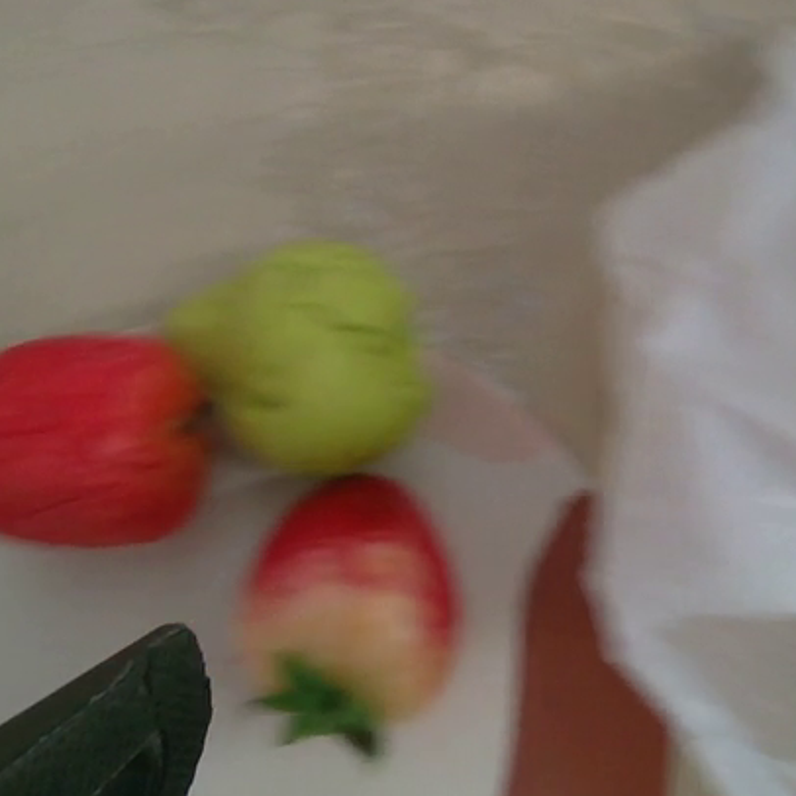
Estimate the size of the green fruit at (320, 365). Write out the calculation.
Physical span ≈ 6.5 cm
Edge pixels: (253, 264), (380, 455)
Span in pixels = sqrt((380 - 253)^2 + (455 - 264)^2) = 229 px
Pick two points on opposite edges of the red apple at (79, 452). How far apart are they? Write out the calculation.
Physical span ≈ 5.5 cm
Edge pixels: (79, 336), (79, 546)
Span in pixels = 546 - 336 = 210 px
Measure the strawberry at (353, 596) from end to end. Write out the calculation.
Physical span ≈ 7.1 cm
Edge pixels: (331, 733), (373, 478)
Span in pixels = sqrt((373 - 331)^2 + (733 - 478)^2) = 258 px
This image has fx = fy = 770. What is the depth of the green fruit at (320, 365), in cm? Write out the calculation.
Depth = focal length * physical span / span in pixels = 770 * 6.5 / 229 = 21.9 cm
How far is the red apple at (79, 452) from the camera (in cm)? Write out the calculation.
Depth = focal length * physical span / span in pixels = 770 * 5.5 / 210 = 20.2 cm
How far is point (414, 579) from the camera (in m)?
0.196
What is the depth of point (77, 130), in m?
0.298
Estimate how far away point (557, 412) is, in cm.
28.0
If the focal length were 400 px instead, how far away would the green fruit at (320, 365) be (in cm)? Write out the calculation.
Depth = focal length * physical span / span in pixels = 400 * 6.5 / 229 = 11.4 cm
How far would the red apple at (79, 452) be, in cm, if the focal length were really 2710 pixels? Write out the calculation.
Depth = focal length * physical span / span in pixels = 2710 * 5.5 / 210 = 71.0 cm
